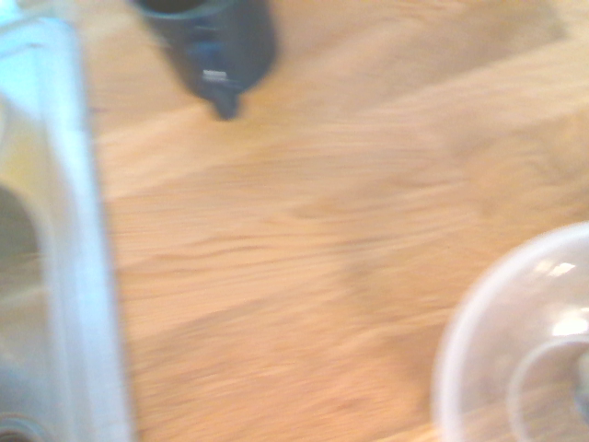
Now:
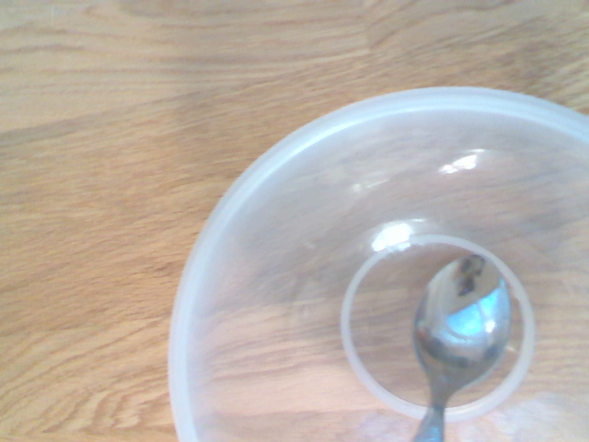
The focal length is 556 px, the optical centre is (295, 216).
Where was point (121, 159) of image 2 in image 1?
[302, 323]
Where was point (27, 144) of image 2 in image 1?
[221, 322]
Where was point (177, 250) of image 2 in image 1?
[359, 391]
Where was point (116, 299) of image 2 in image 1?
out of view
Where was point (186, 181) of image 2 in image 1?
[358, 333]
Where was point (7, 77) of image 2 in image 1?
[202, 274]
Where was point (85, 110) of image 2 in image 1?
[268, 290]
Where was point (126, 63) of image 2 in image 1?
[298, 251]
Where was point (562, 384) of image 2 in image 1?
out of view
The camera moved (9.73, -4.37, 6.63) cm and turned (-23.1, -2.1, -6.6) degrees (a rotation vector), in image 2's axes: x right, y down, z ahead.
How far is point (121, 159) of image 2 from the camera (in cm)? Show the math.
In image 1: (302, 323)
Lens distortion: small
With the camera's turn undone = (302, 323) rotated by (23.1, 2.1, 6.6) degrees = (323, 98)
Disparity in x = 323 - 121 = 202 px
Pixels from centre = 323 - 295 = 28 px
Depth = (focal length × move right - pixels from centre × move ahead) / disparity = (556 × 9.73 - 28 × 6.63) / 202 = (5409.88 - 185.64) / 202 = 5224.24 / 202 = 25.9 cm
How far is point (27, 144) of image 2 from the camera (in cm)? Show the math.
In image 1: (221, 322)
Lens distortion: small
With the camera's turn undone = (221, 322) rotated by (23.1, 2.1, 6.6) degrees = (243, 87)
Disparity in x = 243 - 27 = 216 px
Pixels from centre = 243 - 295 = -52 px
Depth = (focal length × move right - pixels from centre × move ahead) / disparity = (556 × 9.73 - (-52) × 6.63) / 216 = (5409.88 - (-344.76)) / 216 = 5754.64 / 216 = 26.6 cm
